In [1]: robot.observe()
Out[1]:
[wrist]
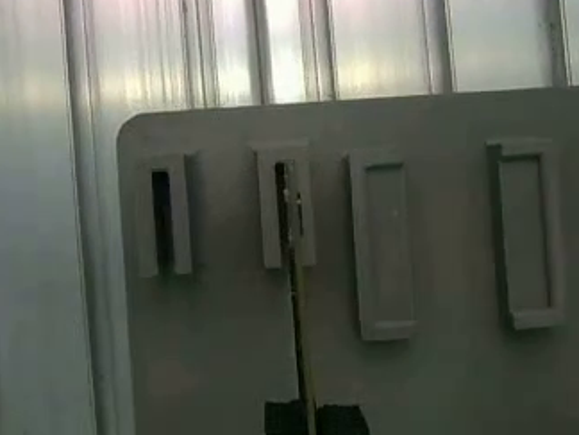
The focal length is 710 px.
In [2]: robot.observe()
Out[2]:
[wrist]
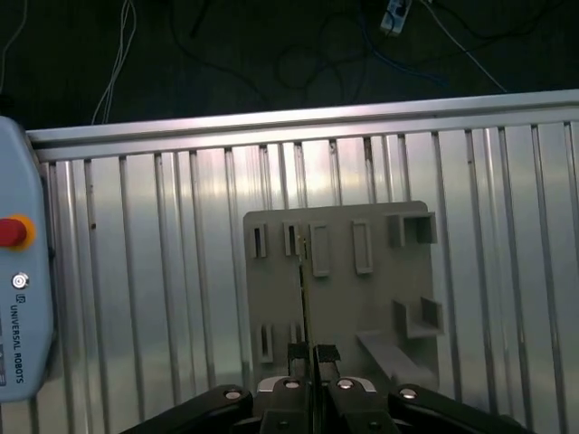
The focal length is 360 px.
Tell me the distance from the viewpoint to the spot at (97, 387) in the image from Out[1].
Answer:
The spot at (97, 387) in the image from Out[1] appears at a camera distance of 237 millimetres.
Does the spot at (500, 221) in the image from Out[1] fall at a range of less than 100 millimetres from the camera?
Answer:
No
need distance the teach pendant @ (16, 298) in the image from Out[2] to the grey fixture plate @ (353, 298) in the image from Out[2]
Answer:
Measured in 3D, the distance from the teach pendant @ (16, 298) in the image from Out[2] to the grey fixture plate @ (353, 298) in the image from Out[2] is 352 millimetres.
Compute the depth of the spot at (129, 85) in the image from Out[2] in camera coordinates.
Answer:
From where the picture was taken, the spot at (129, 85) in the image from Out[2] is about 1237 millimetres away.
